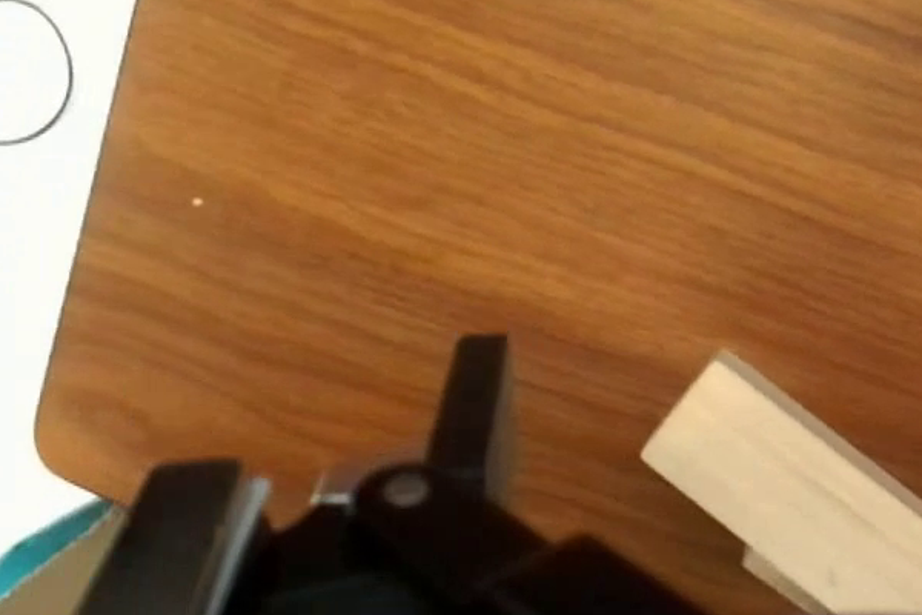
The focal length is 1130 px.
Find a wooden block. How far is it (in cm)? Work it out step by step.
Pixel: (865, 549)
Endpoints: (794, 589), (885, 473)
Size in the image = sqrt((885 - 794)**2 + (589 - 473)**2) = 147 px
True size ~ 3.2 cm
Distance from the camera = focal length * true size / size in the image = 1130 * 3.2 / 147 = 24.6 cm
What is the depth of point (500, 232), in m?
0.300
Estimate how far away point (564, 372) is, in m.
0.301
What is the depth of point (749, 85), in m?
0.281
